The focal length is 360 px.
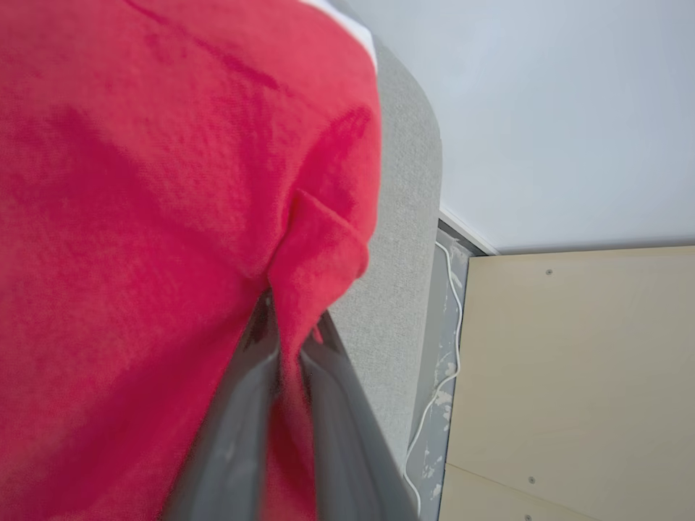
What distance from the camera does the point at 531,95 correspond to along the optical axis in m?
0.468

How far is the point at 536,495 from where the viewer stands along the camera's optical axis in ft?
2.631

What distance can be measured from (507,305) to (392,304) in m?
0.768

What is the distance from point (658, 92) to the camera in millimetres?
440

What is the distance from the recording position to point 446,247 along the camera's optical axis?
959mm

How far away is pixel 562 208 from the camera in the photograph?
72.0cm

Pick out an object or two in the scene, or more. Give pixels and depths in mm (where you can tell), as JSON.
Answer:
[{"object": "white cable", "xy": [457, 341]}, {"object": "pale wooden panel", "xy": [597, 376], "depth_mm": 804}]

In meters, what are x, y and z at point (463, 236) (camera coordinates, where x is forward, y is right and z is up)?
(0.921, 0.283, 0.060)

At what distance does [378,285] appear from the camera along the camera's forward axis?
0.268 metres

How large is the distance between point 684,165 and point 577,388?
19.41 inches

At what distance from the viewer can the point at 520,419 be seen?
2.887 feet

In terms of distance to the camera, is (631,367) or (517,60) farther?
(631,367)

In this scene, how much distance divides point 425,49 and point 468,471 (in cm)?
95.3

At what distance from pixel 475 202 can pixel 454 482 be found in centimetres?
72.0

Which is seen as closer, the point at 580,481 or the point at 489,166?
the point at 489,166

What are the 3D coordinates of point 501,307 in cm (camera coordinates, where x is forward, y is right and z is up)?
(96.3, 38.8, -11.9)

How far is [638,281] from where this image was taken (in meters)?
0.793

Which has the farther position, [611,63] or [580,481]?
[580,481]
